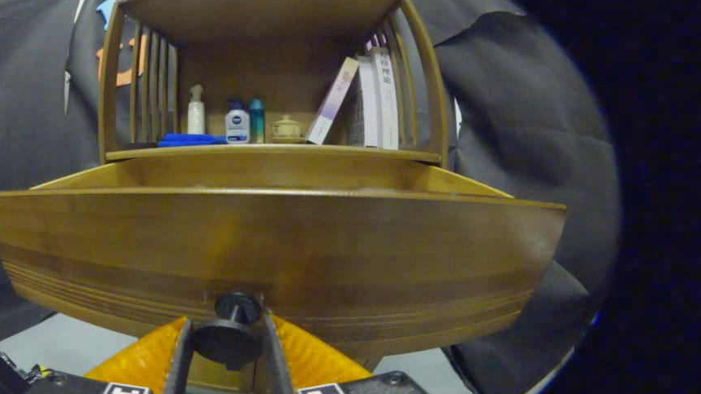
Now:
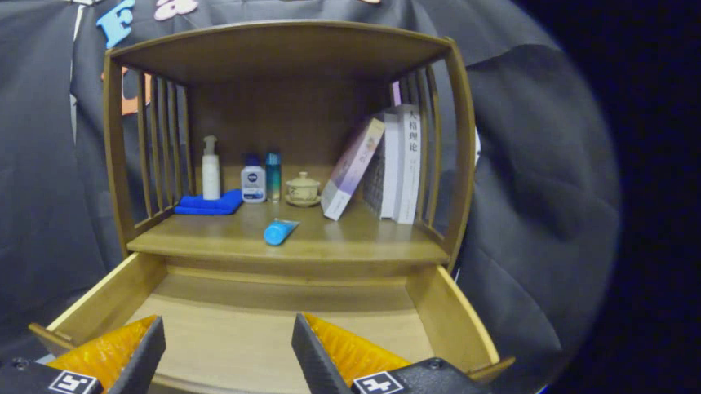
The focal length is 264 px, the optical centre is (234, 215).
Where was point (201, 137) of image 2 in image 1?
[188, 90]
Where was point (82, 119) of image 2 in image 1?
[74, 94]
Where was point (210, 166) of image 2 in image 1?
[195, 110]
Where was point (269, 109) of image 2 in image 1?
[253, 64]
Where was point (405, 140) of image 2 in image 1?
[378, 76]
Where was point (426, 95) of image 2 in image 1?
[391, 38]
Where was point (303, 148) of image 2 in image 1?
[286, 99]
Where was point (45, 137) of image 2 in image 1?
[38, 107]
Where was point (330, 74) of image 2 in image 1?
[307, 33]
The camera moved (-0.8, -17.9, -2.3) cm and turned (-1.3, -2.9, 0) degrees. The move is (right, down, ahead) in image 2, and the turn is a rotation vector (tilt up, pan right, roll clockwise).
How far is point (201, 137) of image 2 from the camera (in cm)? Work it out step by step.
Same point in image 1: (188, 90)
Lens distortion: too large to triangulate
Estimated depth ≈ 68.5 cm
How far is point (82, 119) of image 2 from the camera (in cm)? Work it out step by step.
Same point in image 1: (74, 94)
Lens distortion: too large to triangulate
Estimated depth ≈ 100.7 cm
